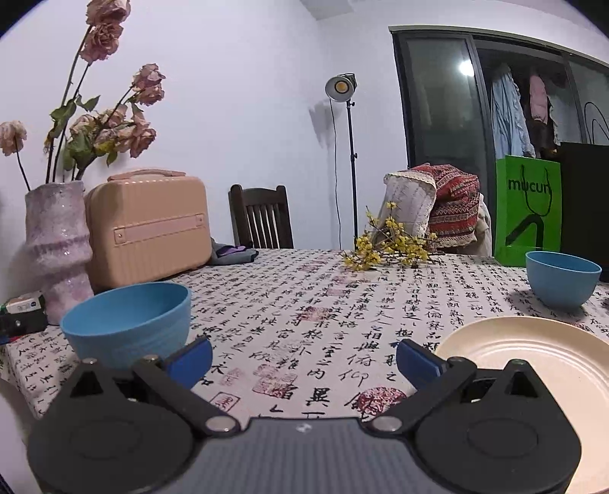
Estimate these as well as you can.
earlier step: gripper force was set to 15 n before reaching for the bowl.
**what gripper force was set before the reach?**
the gripper force was set to 15 n.

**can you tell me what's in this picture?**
a gripper faces a table with a patterned cloth holding bowls, a plate, a vase of flowers and a small case, with a floor lamp, a chair and a wardrobe behind it.

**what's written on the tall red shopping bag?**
the bag is green, and it says mucui

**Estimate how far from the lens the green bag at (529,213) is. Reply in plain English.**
About 52.8 centimetres from the camera.

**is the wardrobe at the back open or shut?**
partly open

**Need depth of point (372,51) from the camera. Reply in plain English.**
The depth is 172.8 centimetres.

